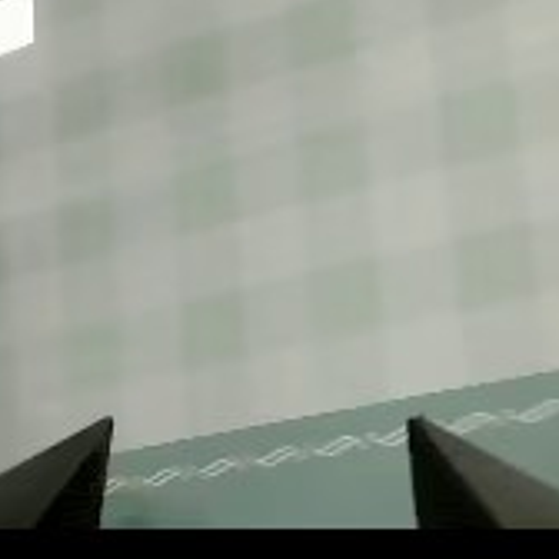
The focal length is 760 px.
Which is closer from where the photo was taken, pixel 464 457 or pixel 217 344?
pixel 464 457

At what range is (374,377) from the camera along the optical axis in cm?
40.9

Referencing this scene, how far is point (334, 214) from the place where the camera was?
426 mm

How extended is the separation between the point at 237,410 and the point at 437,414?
0.11 m

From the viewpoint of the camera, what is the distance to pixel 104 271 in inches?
18.31

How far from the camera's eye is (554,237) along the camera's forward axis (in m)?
0.39

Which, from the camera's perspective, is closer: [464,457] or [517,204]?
[464,457]

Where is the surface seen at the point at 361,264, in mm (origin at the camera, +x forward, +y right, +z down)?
(419, 44, -8)

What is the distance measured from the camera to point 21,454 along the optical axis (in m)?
0.47

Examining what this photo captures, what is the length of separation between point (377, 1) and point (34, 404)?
31.3 cm

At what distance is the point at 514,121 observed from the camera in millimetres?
403

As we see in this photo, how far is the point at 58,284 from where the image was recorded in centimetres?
47.3

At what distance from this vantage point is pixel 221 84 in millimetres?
455

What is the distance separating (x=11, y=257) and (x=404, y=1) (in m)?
0.28

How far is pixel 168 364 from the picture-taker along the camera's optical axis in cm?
44.5

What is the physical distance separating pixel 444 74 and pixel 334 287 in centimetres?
12.9

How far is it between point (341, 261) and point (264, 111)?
3.95 inches

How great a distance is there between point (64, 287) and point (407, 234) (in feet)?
0.70

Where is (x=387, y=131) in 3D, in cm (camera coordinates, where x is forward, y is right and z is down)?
(42.3, 5.9, -8.1)

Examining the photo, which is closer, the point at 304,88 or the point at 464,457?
the point at 464,457

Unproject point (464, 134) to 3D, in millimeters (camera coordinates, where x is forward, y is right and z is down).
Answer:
(411, 98, -77)
